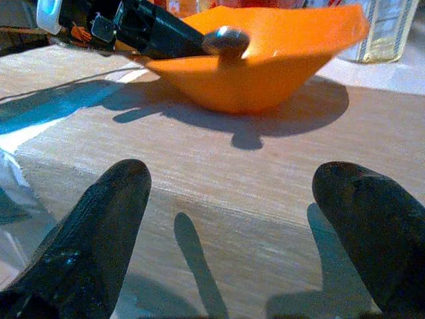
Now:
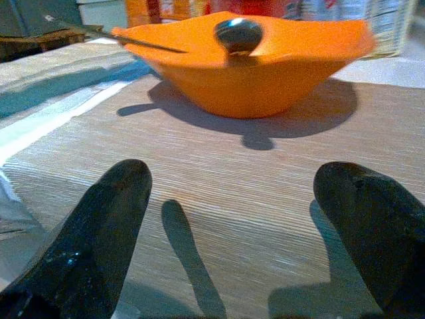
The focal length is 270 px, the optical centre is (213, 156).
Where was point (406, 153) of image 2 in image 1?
[392, 154]
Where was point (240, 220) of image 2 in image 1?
[232, 210]
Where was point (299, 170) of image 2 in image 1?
[290, 166]
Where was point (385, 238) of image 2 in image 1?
on the gripper
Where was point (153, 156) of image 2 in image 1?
[155, 148]
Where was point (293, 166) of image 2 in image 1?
[285, 162]
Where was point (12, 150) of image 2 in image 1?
[22, 138]
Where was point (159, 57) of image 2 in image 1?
moved
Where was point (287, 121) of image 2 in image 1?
[283, 121]
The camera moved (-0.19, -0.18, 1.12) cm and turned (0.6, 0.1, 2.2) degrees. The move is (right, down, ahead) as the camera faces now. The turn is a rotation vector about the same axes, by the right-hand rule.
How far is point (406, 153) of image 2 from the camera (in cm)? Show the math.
Match in image 1: (392, 154)
Lens distortion: small
Without the rotation = (392, 154) rotated by (-0.6, -0.1, -2.2) degrees = (391, 150)
Parallax in x = 391 - 406 = -15 px
Pixels from centre = 391 - 213 = 178 px
Depth = (focal length × move right - pixels from centre × move ahead) / parallax = (270 × (-0.19) - 178 × 1.12) / (-15) = (-51.3 - 199.36) / (-15) = -250.66 / (-15) = 16.7 cm
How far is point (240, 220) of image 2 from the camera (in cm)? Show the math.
Match in image 1: (232, 210)
Lens distortion: small
Without the rotation = (232, 210) rotated by (-0.6, -0.1, -2.2) degrees = (234, 212)
Parallax in y = 212 - 220 = -8 px, too small to triangulate
Depth by eye ≈ 12.4 cm
